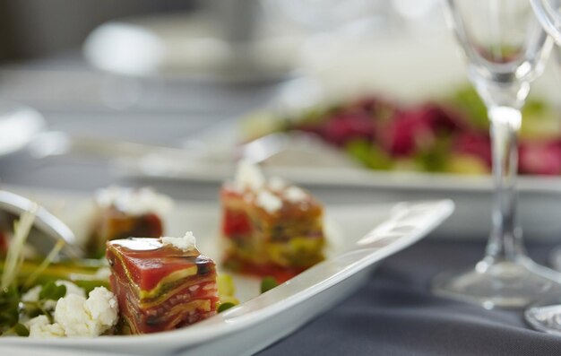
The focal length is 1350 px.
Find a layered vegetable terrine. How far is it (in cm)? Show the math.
Location: (270, 226)
Edge pixels: (232, 182), (306, 268)
Size in the image = √((306 − 232)² + (268 − 182)²) = 113 px
Actual size ≈ 4.5 cm
Depth = focal length × actual size / size in the image = 1350 × 4.5 / 113 = 53.8 cm
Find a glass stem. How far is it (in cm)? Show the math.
Location: (504, 185)
Edge pixels: (503, 106), (504, 258)
Size in the image = √((504 − 503)² + (258 − 106)²) = 152 px
Actual size ≈ 6.0 cm
Depth = focal length × actual size / size in the image = 1350 × 6.0 / 152 = 53.3 cm
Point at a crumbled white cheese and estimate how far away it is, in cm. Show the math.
Location: (133, 200)
Edge pixels: (95, 195), (172, 204)
Size in the image = √((172 − 95)² + (204 − 195)²) = 78 px
Actual size ≈ 3.2 cm
Depth = focal length × actual size / size in the image = 1350 × 3.2 / 78 = 55.4 cm
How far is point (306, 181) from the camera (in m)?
0.632
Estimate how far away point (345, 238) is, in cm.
56.0
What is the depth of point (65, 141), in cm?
69.6
